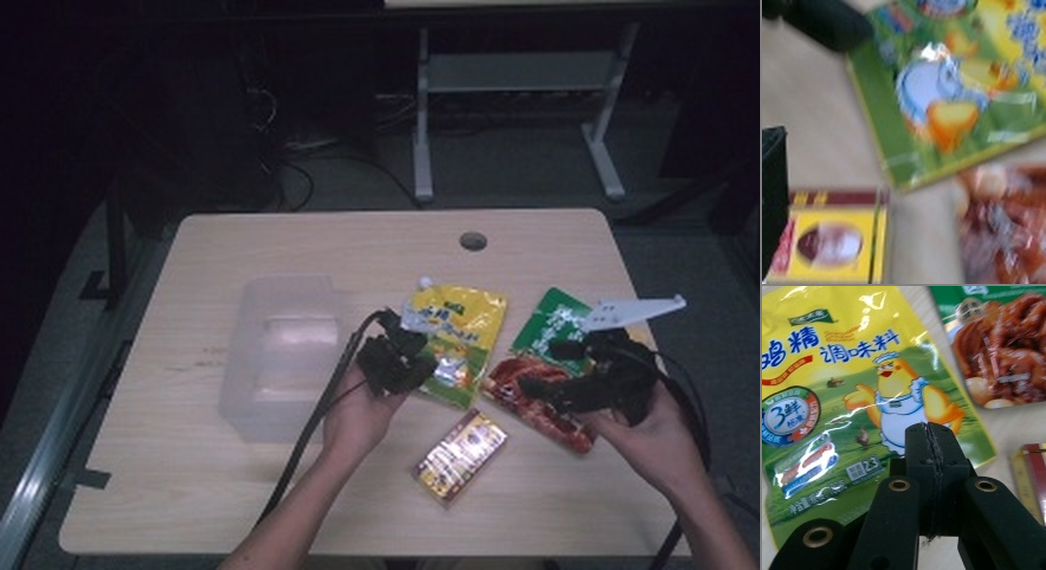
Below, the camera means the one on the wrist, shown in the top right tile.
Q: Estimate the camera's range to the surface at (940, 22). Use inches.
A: roughly 10.9 in
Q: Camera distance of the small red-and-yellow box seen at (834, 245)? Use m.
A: roughly 0.212 m
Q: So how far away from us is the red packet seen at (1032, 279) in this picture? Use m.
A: roughly 0.204 m
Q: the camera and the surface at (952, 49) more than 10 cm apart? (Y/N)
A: Y
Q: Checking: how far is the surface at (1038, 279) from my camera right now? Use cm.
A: roughly 20.4 cm
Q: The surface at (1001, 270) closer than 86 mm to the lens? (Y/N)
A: N
